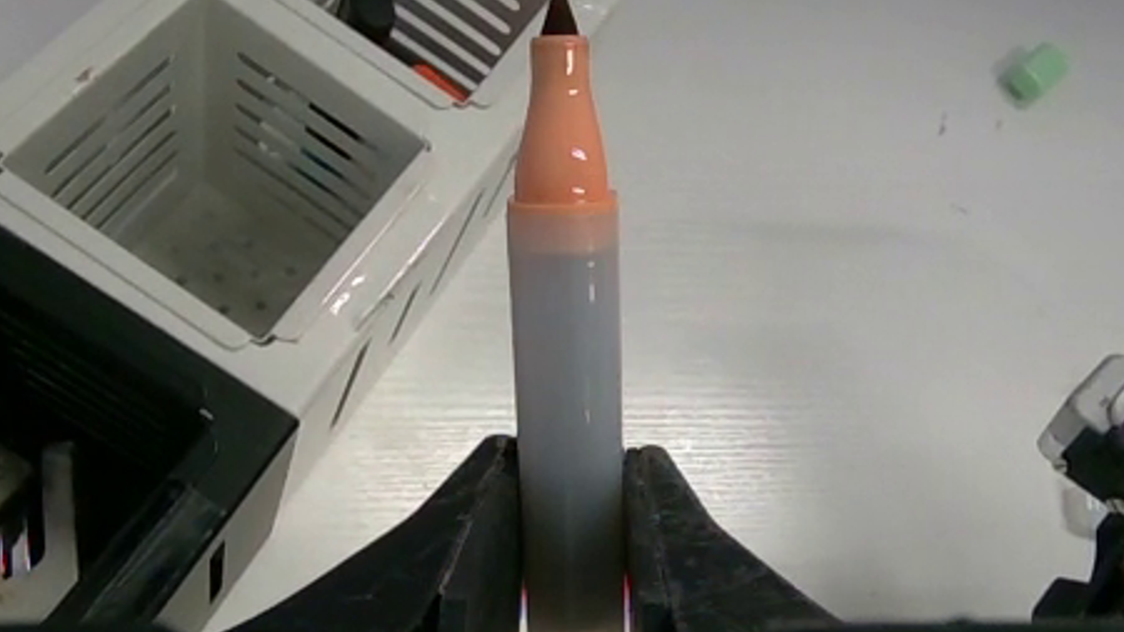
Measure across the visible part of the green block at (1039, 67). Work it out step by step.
Physical size ≈ 4.2 cm
Edges: (1010, 96), (1058, 49)
Size in the image = √((1058 − 1010)² + (96 − 49)²) = 67 px
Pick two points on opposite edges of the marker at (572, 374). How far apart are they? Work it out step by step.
Physical size ≈ 1.4 cm
Edges: (514, 377), (621, 372)
Size in the image = √((621 − 514)² + (377 − 372)²) = 107 px
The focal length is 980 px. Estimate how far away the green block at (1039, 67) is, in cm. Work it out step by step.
Distance from the camera = focal length × physical size / size in the image = 980 × 4.2 / 67 = 61.4 cm
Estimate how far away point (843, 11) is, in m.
0.55
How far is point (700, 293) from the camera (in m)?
0.44
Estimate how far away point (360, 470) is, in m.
0.36
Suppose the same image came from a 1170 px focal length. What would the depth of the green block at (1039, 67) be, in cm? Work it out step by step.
Distance from the camera = focal length × physical size / size in the image = 1170 × 4.2 / 67 = 73.3 cm
